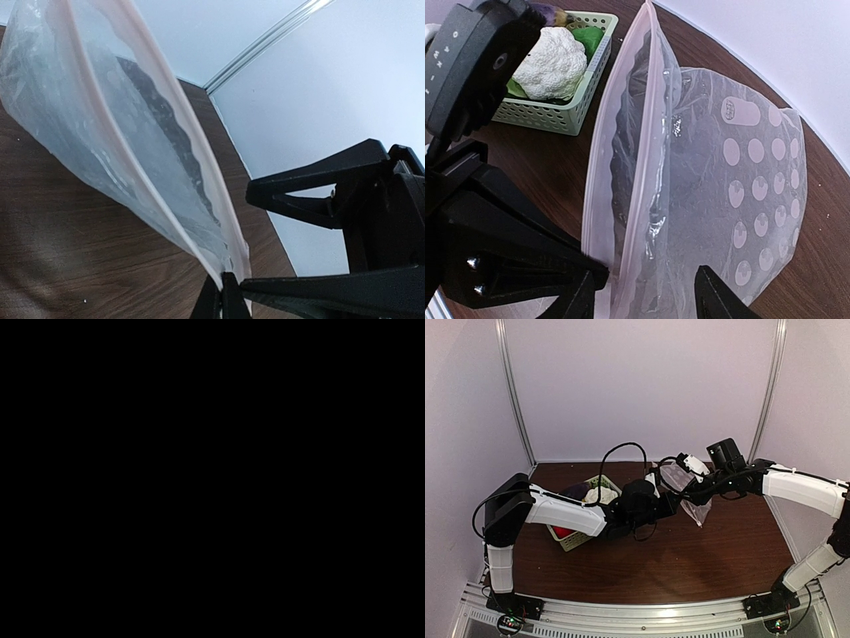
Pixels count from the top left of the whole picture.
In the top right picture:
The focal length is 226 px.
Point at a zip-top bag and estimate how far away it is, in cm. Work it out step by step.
Position in the image: (737, 199)
Endpoints: (736, 180), (736, 208)
Size in the image = 208 − 180 = 28 px
Actual size ≈ 3.4 cm
Distance = focal length × actual size ÷ size in the image = 226 × 3.4 ÷ 28 = 27.4 cm
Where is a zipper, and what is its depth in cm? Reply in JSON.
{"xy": [599, 154], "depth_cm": 9.7}
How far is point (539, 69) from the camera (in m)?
0.248
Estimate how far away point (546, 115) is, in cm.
26.7
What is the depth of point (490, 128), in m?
0.315
